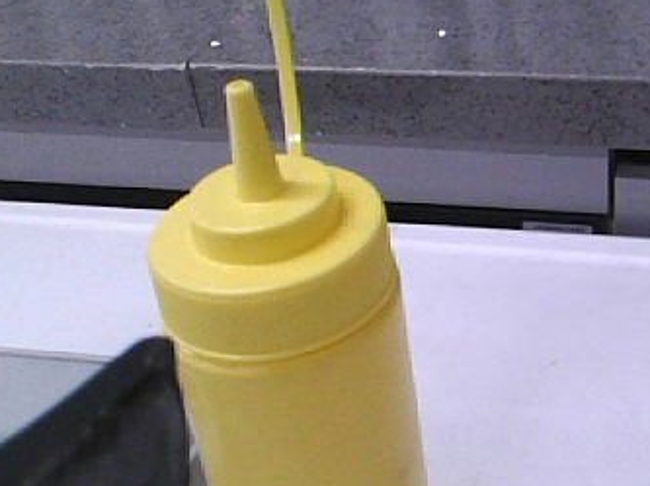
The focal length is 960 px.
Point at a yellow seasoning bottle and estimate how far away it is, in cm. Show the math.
Location: (274, 272)
Edges: (165, 318), (395, 271)
Span in pixels = sqrt((395 - 165)**2 + (318 - 271)**2) = 235 px
Physical span ~ 5.8 cm
Distance from the camera = focal length * physical span / span in pixels = 960 * 5.8 / 235 = 23.7 cm
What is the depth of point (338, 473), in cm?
25.5
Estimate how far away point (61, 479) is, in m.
0.083
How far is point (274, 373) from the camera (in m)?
0.234
